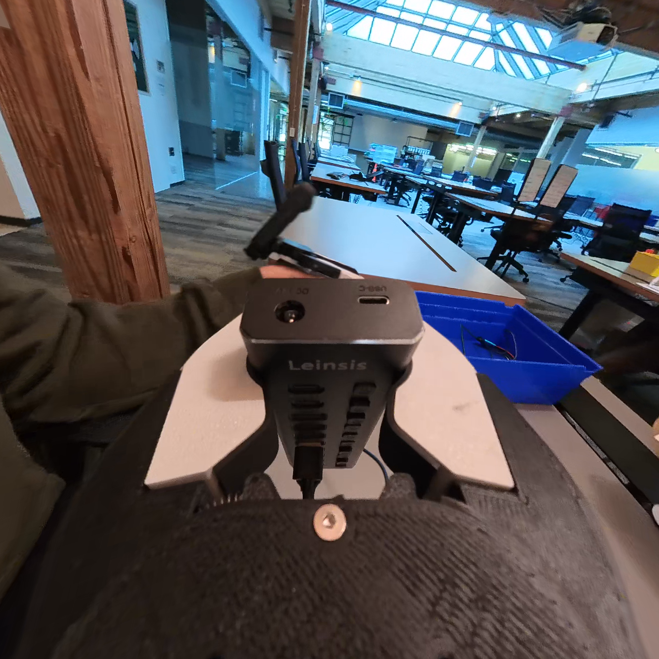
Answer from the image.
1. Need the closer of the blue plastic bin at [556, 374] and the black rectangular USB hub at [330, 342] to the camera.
the black rectangular USB hub
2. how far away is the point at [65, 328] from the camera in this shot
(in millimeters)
296 mm
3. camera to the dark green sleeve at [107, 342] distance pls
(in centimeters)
30.9 cm
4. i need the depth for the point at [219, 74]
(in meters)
4.448 m
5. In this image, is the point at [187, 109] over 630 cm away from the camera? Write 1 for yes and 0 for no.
0
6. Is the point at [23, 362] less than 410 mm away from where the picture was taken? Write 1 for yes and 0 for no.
1
